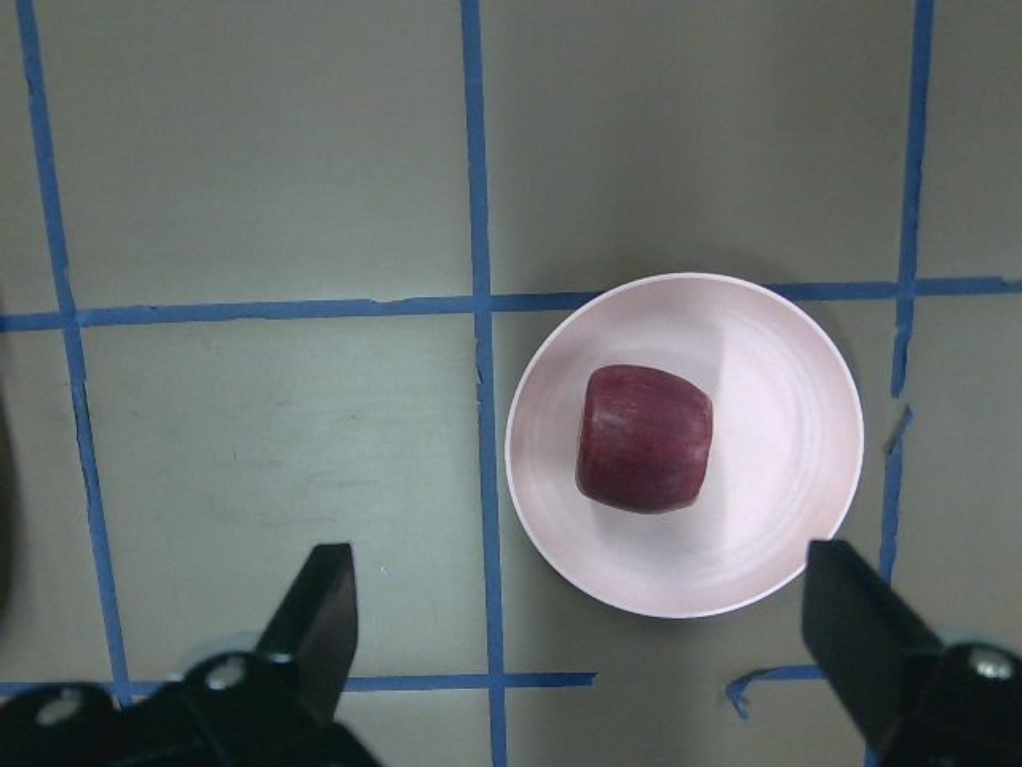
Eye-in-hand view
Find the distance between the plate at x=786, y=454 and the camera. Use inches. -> 17.2 in from the camera.
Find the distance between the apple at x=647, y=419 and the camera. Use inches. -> 14.1 in from the camera.
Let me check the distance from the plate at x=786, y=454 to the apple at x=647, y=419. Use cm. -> ~12.5 cm
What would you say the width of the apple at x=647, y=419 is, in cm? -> About 6.2 cm, judging by the image.
